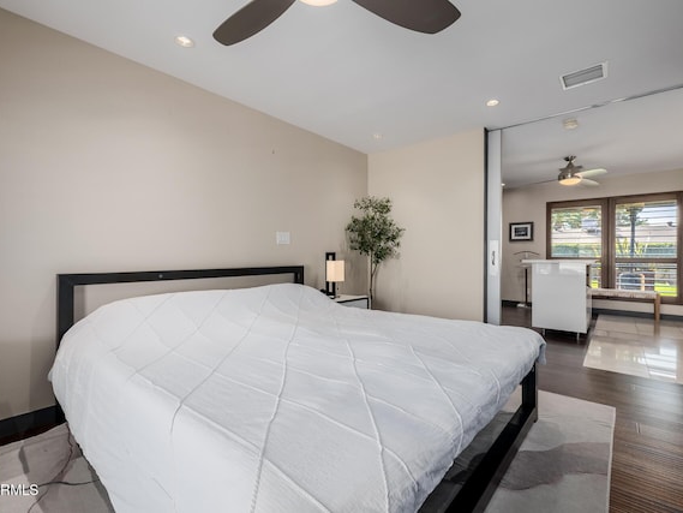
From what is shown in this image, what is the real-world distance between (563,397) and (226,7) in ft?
12.0

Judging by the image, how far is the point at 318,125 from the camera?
11.9 ft

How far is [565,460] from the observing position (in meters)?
1.83

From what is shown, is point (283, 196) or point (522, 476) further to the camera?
point (283, 196)

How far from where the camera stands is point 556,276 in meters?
4.48

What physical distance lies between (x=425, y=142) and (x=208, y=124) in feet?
8.48

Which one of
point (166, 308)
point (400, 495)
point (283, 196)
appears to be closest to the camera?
point (400, 495)

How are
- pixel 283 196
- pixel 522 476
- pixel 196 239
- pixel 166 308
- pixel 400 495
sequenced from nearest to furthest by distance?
pixel 400 495
pixel 522 476
pixel 166 308
pixel 196 239
pixel 283 196

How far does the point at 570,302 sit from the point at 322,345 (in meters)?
4.09

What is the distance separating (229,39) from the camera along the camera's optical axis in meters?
1.74

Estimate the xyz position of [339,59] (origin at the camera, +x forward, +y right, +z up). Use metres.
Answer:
(2.41, -0.02, 1.45)

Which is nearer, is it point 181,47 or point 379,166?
point 181,47

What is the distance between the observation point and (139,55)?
7.75 ft

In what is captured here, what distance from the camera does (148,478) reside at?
933 millimetres

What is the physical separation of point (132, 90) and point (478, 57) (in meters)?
2.56

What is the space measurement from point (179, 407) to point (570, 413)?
8.60 ft

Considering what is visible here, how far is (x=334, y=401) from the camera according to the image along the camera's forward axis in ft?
3.49

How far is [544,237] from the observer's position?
21.6ft

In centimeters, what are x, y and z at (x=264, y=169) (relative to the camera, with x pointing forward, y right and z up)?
(327, -78, 87)

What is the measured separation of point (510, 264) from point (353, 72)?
5.86 meters

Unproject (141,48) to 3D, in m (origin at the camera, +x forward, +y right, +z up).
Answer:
(2.28, -1.41, 1.46)

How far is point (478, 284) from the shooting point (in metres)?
3.70

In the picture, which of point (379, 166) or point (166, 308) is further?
point (379, 166)
